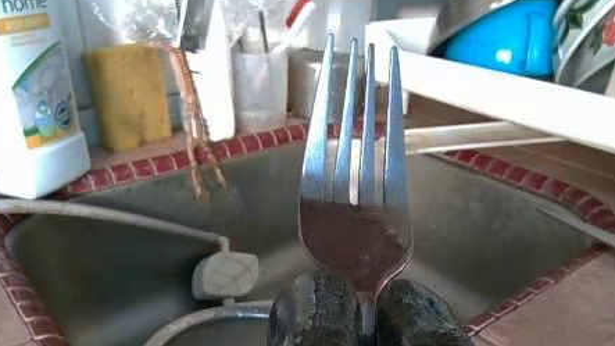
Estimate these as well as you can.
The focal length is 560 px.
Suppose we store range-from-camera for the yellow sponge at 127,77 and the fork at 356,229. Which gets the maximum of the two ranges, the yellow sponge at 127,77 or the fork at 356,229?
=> the yellow sponge
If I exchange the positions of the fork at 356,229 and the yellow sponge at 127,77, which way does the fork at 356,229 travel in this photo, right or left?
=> left
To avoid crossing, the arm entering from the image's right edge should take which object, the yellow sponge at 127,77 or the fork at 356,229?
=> the fork
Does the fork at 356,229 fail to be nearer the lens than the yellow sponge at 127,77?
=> no
